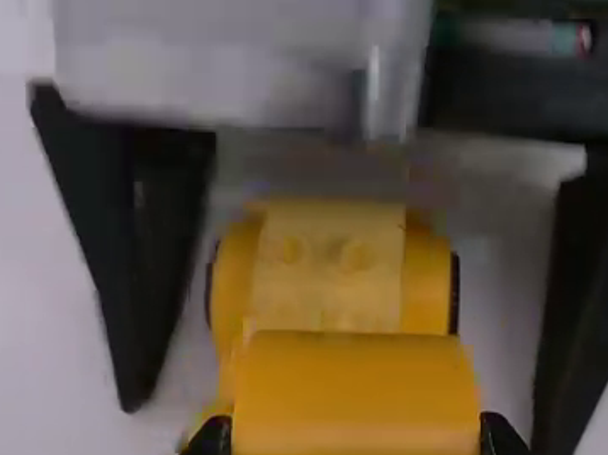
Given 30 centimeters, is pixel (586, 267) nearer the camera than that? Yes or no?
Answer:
yes
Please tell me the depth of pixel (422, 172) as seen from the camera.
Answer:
19.5 centimeters
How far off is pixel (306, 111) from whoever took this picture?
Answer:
10.0 centimeters
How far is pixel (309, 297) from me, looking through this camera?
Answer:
14.3 centimeters
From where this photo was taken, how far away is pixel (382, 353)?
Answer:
9.7 centimeters
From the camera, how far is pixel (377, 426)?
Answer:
8.5 centimeters
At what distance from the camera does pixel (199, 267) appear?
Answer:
19.0 centimeters
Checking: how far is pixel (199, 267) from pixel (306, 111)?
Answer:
10.0 centimeters
